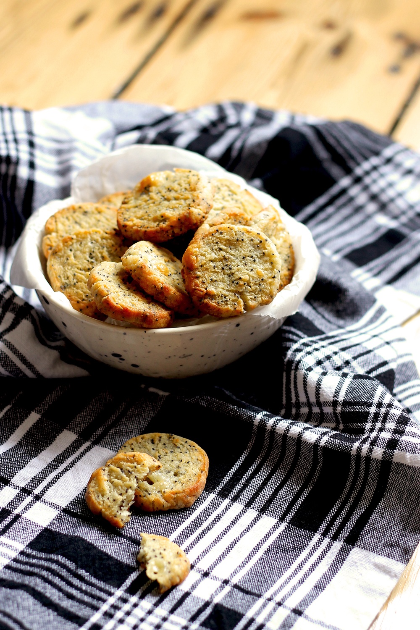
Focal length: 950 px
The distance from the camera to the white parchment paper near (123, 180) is 0.555 meters.
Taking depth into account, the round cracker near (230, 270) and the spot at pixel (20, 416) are 0.134 meters apart.
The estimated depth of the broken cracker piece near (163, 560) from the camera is 0.425 meters.
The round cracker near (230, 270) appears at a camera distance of 0.460 meters.
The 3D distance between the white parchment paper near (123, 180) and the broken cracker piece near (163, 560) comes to 0.231 meters.
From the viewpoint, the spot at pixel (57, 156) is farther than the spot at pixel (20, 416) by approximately 0.121 meters.
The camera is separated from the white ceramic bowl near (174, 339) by 0.460 meters.
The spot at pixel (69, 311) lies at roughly 0.466 meters from the camera.
